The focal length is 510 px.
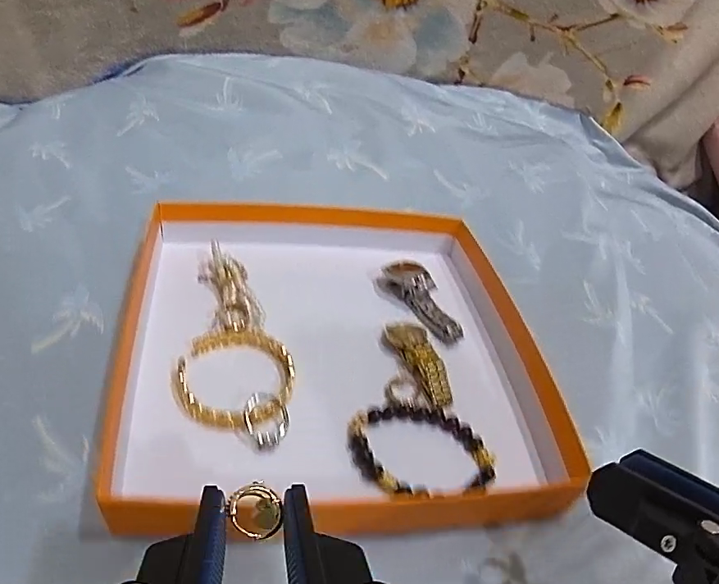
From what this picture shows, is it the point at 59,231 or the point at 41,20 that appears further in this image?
the point at 41,20

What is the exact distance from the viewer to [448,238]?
355mm

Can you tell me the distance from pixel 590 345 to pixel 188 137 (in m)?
0.360

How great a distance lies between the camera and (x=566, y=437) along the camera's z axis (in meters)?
0.222

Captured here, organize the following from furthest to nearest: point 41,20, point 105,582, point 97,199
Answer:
1. point 41,20
2. point 97,199
3. point 105,582

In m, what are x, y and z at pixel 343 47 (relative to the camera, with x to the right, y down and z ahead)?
(-0.006, -0.268, 0.509)

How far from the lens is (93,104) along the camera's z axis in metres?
0.425

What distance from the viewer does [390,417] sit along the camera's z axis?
238mm

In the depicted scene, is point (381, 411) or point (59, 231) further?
point (59, 231)

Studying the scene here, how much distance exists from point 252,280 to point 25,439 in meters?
0.160

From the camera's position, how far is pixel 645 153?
61.9 cm

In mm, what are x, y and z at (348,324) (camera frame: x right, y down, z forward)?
(-6, 18, 287)

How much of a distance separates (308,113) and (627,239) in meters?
0.343

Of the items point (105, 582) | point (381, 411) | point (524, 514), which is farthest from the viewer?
point (381, 411)

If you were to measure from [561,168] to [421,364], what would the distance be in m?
0.333

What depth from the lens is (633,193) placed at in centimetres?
57.0

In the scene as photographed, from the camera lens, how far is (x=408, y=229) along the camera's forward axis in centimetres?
34.4

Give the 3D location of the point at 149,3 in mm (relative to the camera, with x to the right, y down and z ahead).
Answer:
(-190, -302, 421)

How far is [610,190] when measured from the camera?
0.547 meters

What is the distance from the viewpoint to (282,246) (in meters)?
0.332

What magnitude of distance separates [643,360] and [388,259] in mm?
203

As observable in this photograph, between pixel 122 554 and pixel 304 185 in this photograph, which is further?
pixel 304 185

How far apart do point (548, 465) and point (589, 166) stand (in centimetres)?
45.4
